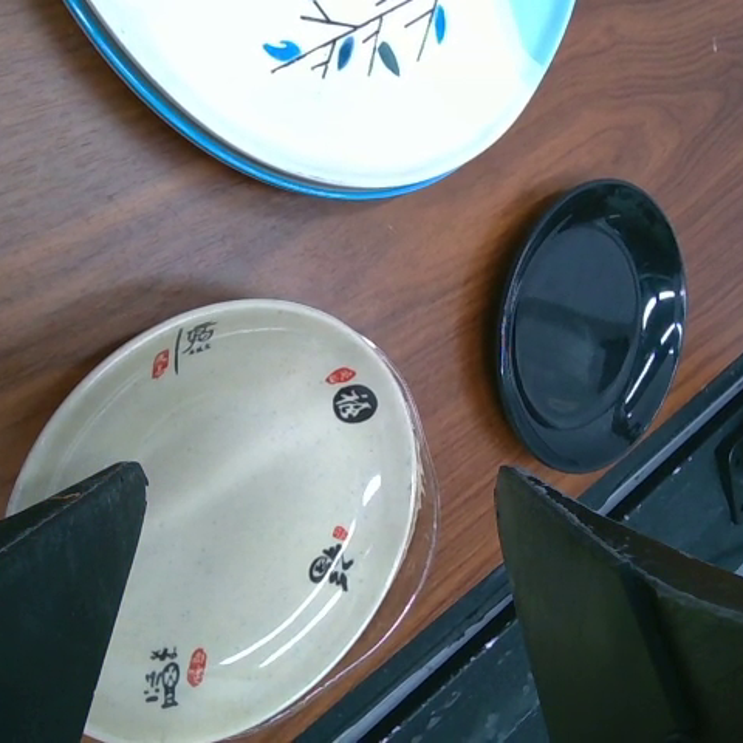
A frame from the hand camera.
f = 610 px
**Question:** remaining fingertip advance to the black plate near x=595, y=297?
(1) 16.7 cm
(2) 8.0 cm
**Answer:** 1

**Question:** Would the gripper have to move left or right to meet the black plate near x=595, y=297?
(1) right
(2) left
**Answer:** 1

